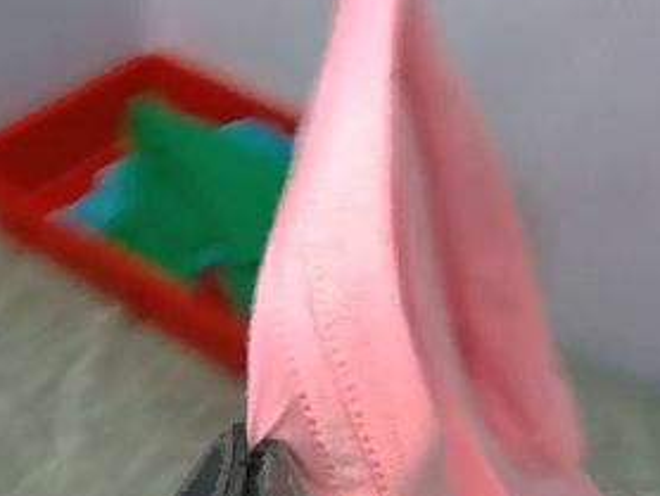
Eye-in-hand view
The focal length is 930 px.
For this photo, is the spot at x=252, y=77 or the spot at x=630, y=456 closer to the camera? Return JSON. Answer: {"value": "spot at x=630, y=456"}
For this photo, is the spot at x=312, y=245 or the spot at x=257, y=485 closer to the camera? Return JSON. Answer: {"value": "spot at x=257, y=485"}
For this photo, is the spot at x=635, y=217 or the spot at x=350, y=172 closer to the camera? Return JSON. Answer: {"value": "spot at x=350, y=172"}
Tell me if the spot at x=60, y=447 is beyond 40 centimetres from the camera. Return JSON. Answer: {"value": true}
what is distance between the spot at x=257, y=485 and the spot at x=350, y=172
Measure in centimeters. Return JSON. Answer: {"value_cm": 5.8}
